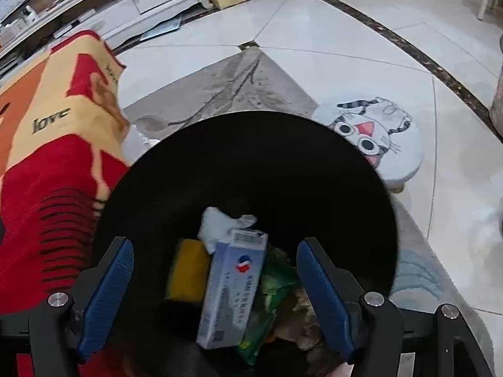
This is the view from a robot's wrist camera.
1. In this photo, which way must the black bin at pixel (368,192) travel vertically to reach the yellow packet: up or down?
down
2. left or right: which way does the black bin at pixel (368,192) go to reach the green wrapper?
left
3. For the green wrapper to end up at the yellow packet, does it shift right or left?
left
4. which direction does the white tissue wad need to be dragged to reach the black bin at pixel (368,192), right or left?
right
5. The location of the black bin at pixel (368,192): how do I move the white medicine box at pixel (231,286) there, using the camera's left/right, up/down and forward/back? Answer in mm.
right 83, then up 100, then back 96
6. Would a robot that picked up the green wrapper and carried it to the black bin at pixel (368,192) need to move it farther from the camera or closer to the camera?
closer
